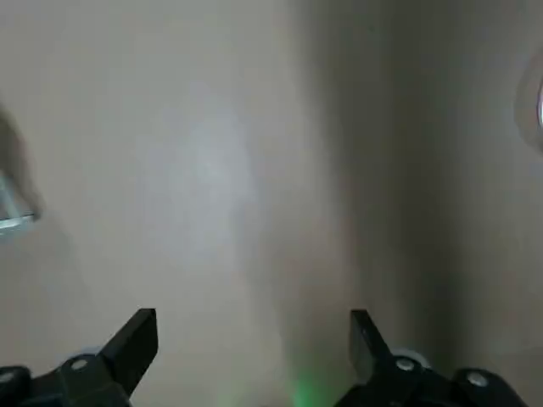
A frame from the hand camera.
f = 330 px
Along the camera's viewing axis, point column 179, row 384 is 61.8 cm out.
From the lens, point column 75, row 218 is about 48.5 cm away.
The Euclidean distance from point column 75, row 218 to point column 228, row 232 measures 22.7 cm.
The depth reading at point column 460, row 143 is 44.3 cm.
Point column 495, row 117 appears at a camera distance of 42.9 cm.
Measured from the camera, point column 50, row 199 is 47.4 cm away.
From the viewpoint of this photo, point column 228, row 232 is 49.6 cm away.
